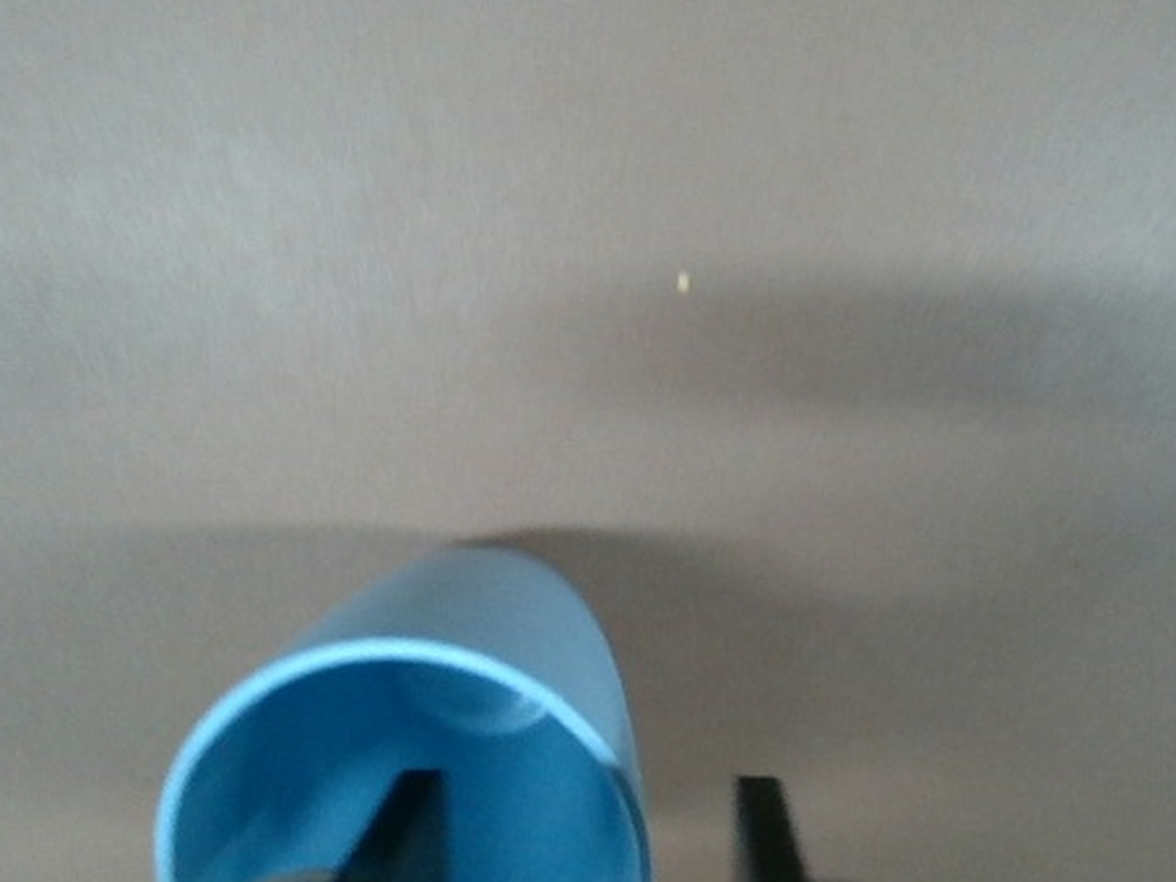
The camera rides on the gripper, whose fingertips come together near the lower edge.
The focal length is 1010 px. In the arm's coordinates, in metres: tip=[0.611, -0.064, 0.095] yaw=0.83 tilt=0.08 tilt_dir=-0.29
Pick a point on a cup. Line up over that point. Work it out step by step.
Cup: at (472, 656)
Going straight down, the gripper lands at: (598, 669)
Gap right in the image ~ -0.015 m
Gap up in the image ~ 0.039 m
Image right, in the arm's axes = (cos(yaw), sin(yaw)) = (cos(0.83), sin(0.83)) = (0.675, 0.738)
Image up, in the arm's axes = (-sin(yaw), cos(yaw)) = (-0.738, 0.675)
Move = gap right * image right + gap up * image up = -0.015 * (0.675, 0.738) + 0.039 * (-0.738, 0.675) = (-0.039, 0.015) m
New position = tip + move = (0.611, -0.064) + (-0.039, 0.015) = (0.572, -0.049) m
Length of the move = sqrt((-0.039)**2 + 0.015**2) = 0.042 m
Lined up already (within 0.02 m)? 0.042 >= 0.02, so no
